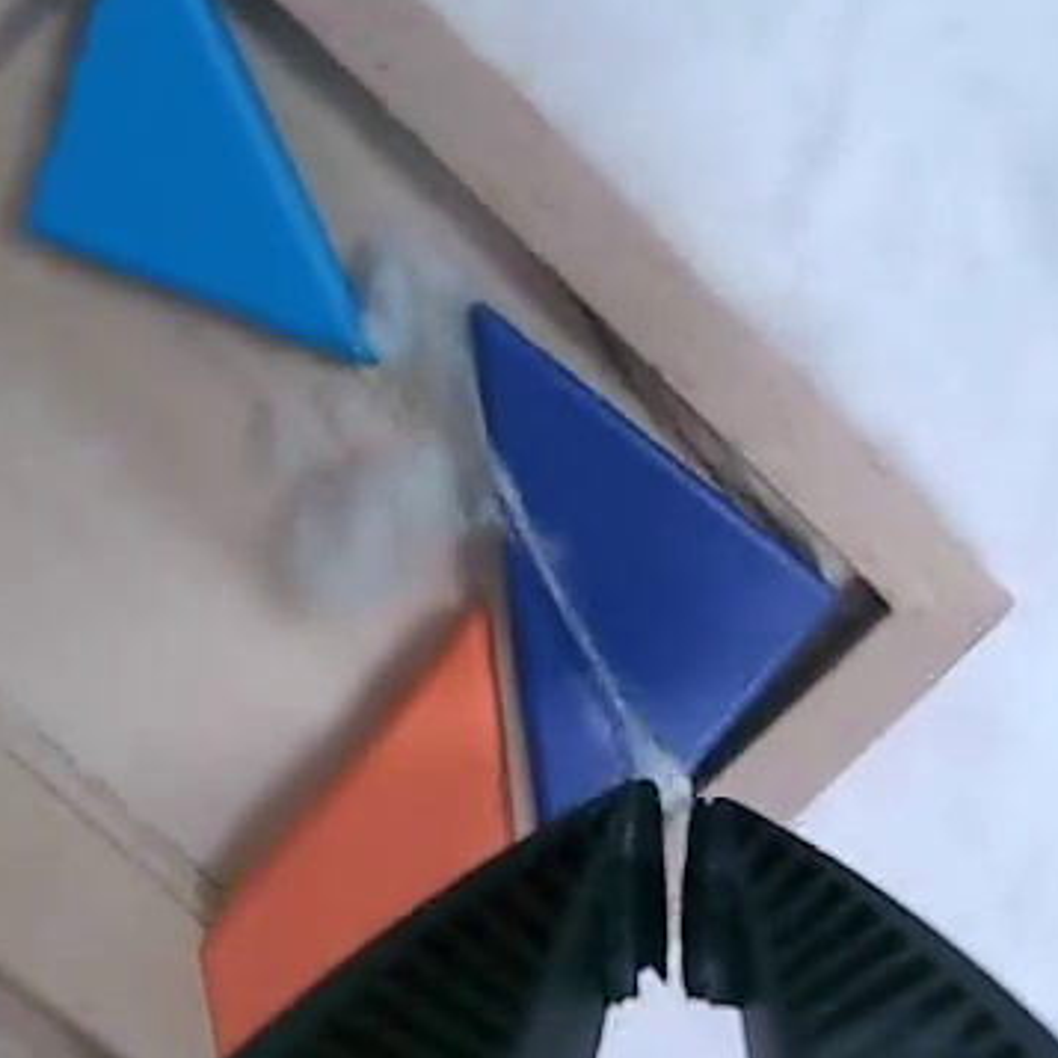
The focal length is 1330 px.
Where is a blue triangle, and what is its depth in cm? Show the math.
Position in the image: (167, 179)
Opposite edges: (41, 238), (274, 126)
Apparent size = √((274 − 41)² + (238 − 126)²) = 259 px
True size ≈ 2.5 cm
Depth = focal length × true size / apparent size = 1330 × 2.5 / 259 = 12.8 cm
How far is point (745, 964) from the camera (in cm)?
10.6
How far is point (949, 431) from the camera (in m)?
0.144
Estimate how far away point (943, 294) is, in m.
0.140
